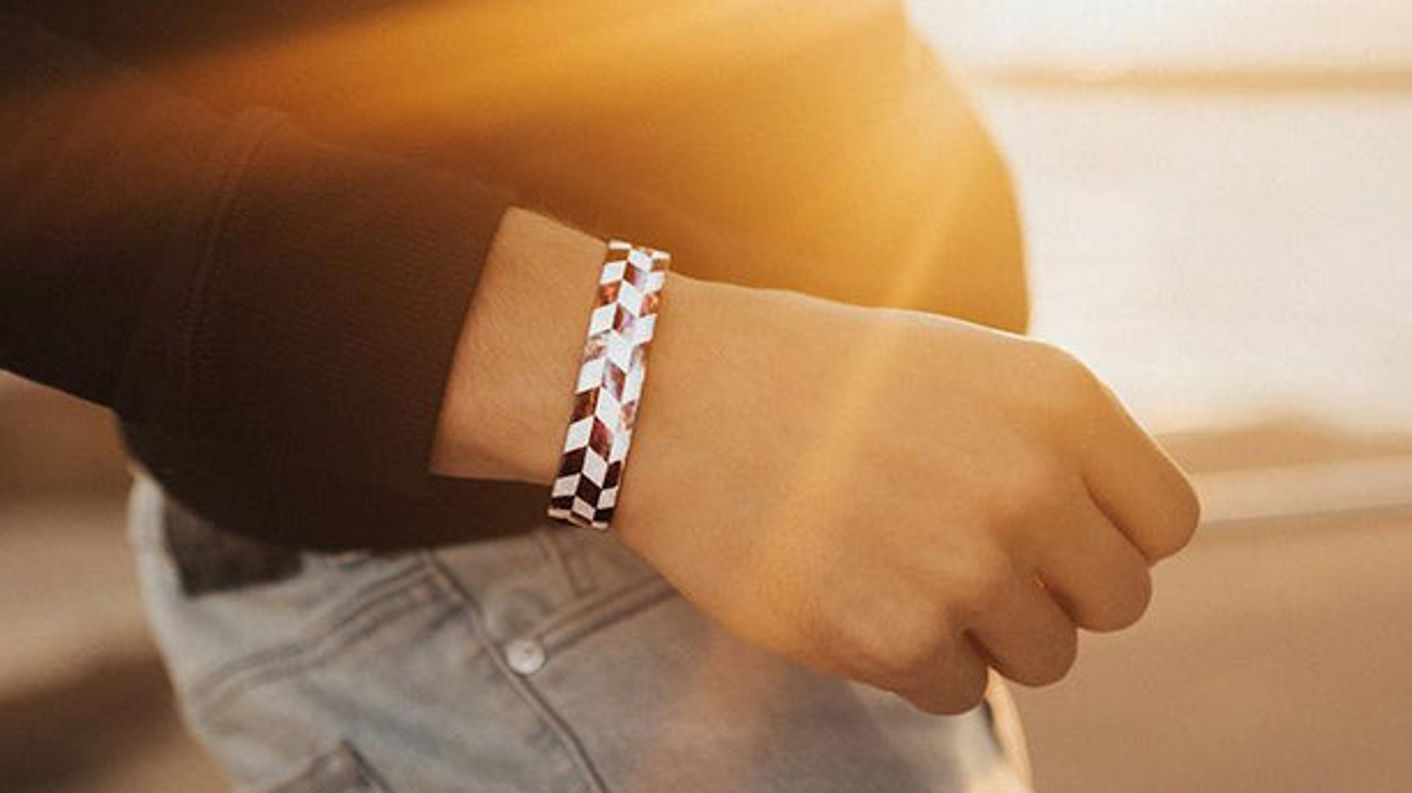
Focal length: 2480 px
1. how long the checkered bracelet at pixel x=610, y=383 in real life
A. 0.9 in
B. 0.6 in
C. 2.4 in
D. 1.5 in
C
2. The checkered bracelet at pixel x=610, y=383: how wide?
A. 1.1 in
B. 0.5 in
C. 4.6 in
D. 2.3 in
B
